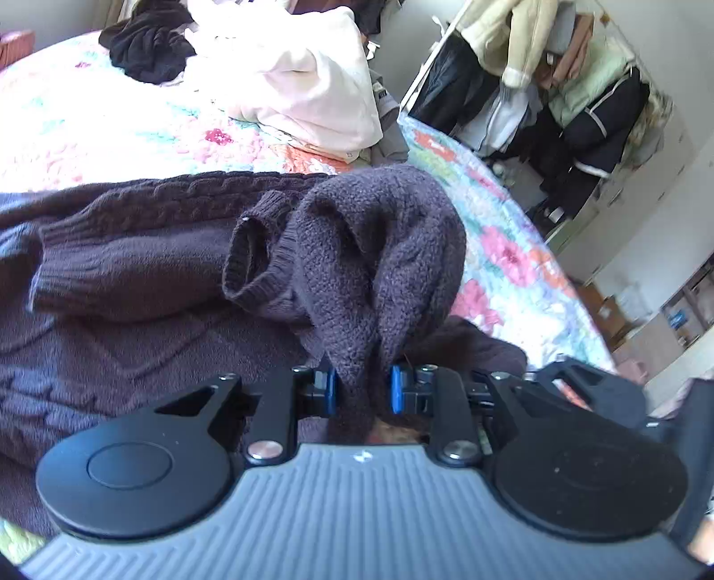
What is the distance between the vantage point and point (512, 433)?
66mm

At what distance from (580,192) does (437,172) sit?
52.92 inches

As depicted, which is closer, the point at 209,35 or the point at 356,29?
the point at 356,29

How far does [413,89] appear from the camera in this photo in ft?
4.324

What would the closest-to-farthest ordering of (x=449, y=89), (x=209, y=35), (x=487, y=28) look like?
1. (x=209, y=35)
2. (x=487, y=28)
3. (x=449, y=89)

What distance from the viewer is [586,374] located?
18.4 centimetres

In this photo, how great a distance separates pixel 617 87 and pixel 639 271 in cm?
216.4

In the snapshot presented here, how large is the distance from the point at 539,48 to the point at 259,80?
1164mm

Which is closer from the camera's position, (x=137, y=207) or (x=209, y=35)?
(x=137, y=207)

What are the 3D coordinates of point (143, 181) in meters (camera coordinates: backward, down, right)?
(-0.246, -0.085, -0.198)

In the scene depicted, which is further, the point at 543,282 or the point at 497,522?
the point at 543,282

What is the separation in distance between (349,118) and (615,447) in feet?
1.572

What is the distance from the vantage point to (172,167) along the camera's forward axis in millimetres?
330

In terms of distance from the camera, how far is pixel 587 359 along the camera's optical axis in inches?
20.63

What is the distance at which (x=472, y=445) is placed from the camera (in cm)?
6.1

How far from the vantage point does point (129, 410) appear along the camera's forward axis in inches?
6.24

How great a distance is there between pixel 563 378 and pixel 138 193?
14.34 inches

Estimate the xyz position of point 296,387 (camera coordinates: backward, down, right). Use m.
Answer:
(-0.095, 0.033, -0.019)

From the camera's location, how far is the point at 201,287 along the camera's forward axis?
228 millimetres

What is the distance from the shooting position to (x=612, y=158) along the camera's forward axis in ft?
4.096

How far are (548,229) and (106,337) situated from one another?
7.990ft

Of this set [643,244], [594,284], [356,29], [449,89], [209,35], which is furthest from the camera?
[594,284]

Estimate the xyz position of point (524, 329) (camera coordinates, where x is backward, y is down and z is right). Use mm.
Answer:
(-481, 85, 259)
